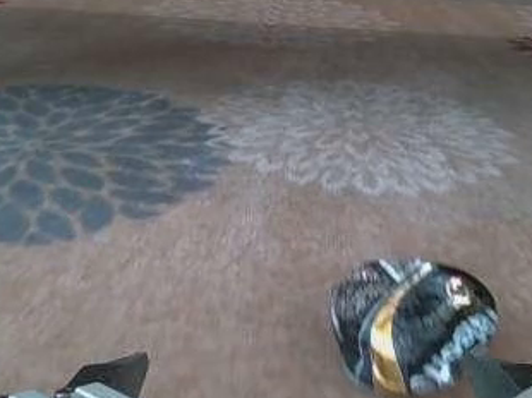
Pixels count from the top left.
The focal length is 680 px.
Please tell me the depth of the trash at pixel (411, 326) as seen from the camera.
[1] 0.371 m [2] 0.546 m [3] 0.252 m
1
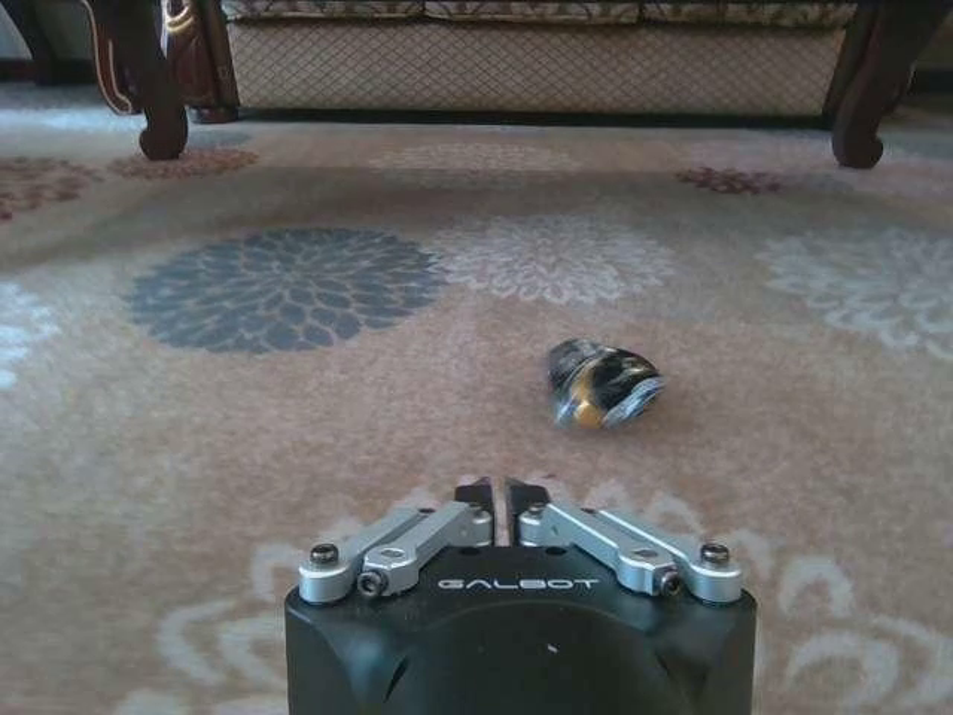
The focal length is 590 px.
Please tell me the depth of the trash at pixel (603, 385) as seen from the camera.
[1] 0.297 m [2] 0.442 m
2
